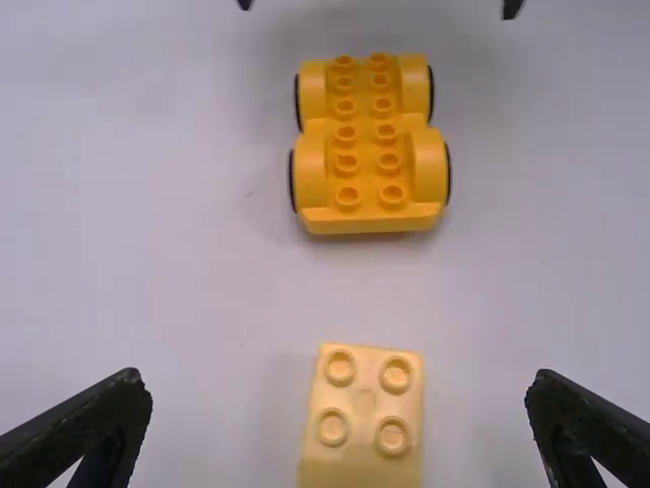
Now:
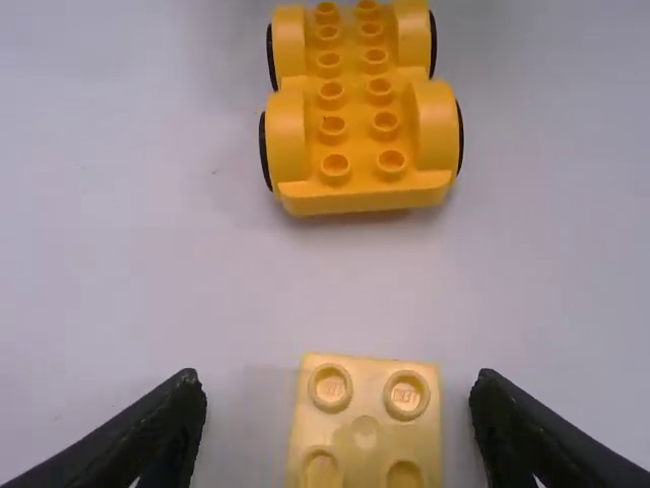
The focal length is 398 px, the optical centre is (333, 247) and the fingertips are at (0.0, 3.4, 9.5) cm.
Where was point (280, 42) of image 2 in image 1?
[306, 90]
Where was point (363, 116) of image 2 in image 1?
[371, 155]
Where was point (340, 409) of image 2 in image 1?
[347, 384]
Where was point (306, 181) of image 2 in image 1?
[324, 208]
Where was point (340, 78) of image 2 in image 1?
[354, 122]
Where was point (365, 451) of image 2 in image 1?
[364, 415]
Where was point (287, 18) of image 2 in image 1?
[312, 70]
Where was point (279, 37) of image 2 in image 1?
[305, 86]
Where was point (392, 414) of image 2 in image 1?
[386, 388]
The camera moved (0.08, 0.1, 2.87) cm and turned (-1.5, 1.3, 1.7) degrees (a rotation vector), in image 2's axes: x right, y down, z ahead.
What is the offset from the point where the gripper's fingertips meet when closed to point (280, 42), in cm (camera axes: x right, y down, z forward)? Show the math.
In image 1: (306, 90)
Lens distortion: small
Without the rotation = (306, 90) rotated by (1.5, -1.3, -1.7) degrees = (292, 79)
Disparity in y = 79 - 42 = 37 px
Pixels from centre = 79 - 247 = -168 px
Depth = (focal length · move down - pixels from centre · move ahead) / disparity = (398 · 0.1 - (-168) · 2.87) / 37 = (39.8 - (-482.16)) / 37 = 521.96 / 37 = 14.1 cm
Right of the camera = (x - centre x) · depth / focal length = (280 - 333) · 14.1 / 398 = -1.9 cm
Down from the camera = (y - centre y) · depth / focal length = (42 - 247) · 14.1 / 398 = -7.3 cm
From the fingertips = (right, down, depth) - fingertips = (-1.9, -7.3, 14.1) - (0.0, 3.4, 9.5) = (-1.9, -10.7, 4.6) cm
If I closed now, would that point be between the fingertips? no
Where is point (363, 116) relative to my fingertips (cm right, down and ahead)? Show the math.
In image 1: (371, 155)
Lens distortion: small
Without the rotation = (371, 155) rotated by (1.5, -1.3, -1.7) degrees = (359, 143)
Disparity in y = 143 - 116 = 27 px
Pixels from centre = 143 - 247 = -104 px
Depth = (focal length · move down - pixels from centre · move ahead) / disparity = (398 · 0.1 - (-104) · 2.87) / 27 = (39.8 - (-298.48)) / 27 = 338.28 / 27 = 12.5 cm
Right of the camera = (x - centre x) · depth / focal length = (363 - 333) · 12.5 / 398 = 0.9 cm
Down from the camera = (y - centre y) · depth / focal length = (116 - 247) · 12.5 / 398 = -4.1 cm
From the fingertips = (right, down, depth) - fingertips = (0.9, -4.1, 12.5) - (0.0, 3.4, 9.5) = (0.9, -7.5, 3.0) cm
If I closed now, would that point be between the fingertips? no
